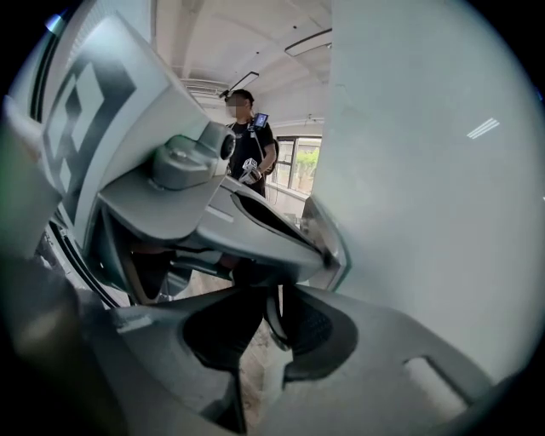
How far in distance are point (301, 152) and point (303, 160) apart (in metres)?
0.247

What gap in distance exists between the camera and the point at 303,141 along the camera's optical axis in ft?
10.346

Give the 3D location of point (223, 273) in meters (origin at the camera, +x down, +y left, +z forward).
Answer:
(0.033, 0.030, 0.071)

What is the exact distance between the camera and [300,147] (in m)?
3.298

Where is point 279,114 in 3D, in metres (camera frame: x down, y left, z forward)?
(-2.961, -0.158, 3.083)

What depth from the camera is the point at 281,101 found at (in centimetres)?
288.8

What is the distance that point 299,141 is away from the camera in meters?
3.250

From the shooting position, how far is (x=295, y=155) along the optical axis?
11.365ft

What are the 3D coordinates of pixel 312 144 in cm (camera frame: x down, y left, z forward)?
(-192.9, -98.6, 301.1)

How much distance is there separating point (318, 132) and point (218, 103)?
362.1cm

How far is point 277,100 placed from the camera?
9.777ft

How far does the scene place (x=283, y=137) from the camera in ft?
11.590

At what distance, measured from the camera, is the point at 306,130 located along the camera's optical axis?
278.3 centimetres

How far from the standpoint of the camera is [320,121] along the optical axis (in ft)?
7.745

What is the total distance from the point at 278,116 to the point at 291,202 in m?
2.568
